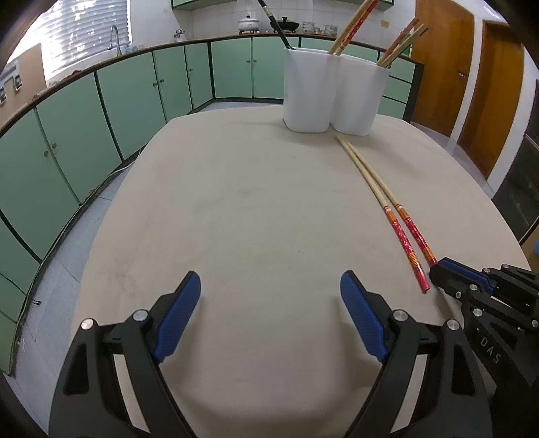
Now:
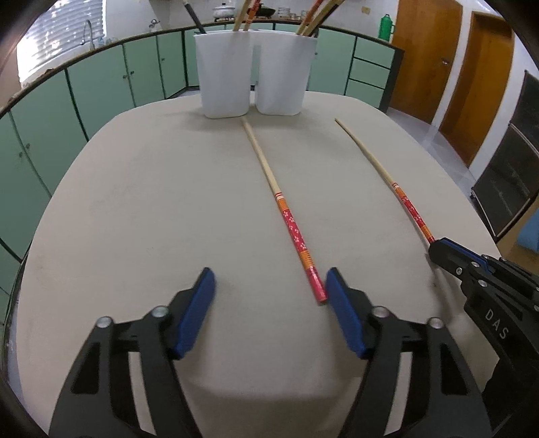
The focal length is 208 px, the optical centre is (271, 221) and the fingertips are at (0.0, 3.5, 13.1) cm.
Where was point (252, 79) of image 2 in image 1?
[336, 99]
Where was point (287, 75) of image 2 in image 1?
[367, 100]
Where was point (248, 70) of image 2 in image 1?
[335, 91]
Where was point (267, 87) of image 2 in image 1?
[348, 108]
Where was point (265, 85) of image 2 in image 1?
[347, 106]
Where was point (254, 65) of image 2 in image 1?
[340, 87]
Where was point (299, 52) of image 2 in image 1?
[378, 80]
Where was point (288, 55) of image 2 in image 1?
[370, 82]
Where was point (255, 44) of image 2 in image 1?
[344, 68]
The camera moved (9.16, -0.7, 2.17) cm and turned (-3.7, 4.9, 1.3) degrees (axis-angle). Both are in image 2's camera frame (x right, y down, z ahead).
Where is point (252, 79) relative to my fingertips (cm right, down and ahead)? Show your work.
In image 1: (336, 99)
Lens distortion: too large to triangulate
Estimated depth: about 21.9 cm
Right of the camera: about -2.4 cm
Down from the camera: about -18.1 cm
From the fingertips = (right, down, depth) - fingertips = (-2.4, -18.1, 21.9) - (0.0, 3.5, 13.1) = (-2.4, -21.6, 8.8) cm
Is that point where the fingertips would close? no
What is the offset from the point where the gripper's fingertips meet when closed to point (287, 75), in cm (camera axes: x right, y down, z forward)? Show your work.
In image 1: (367, 100)
Lens distortion: too large to triangulate
Estimated depth: about 21.4 cm
Right of the camera: about 2.1 cm
Down from the camera: about -18.3 cm
From the fingertips = (right, down, depth) - fingertips = (2.1, -18.3, 21.4) - (0.0, 3.5, 13.1) = (2.1, -21.8, 8.3) cm
Is that point where the fingertips would close? no
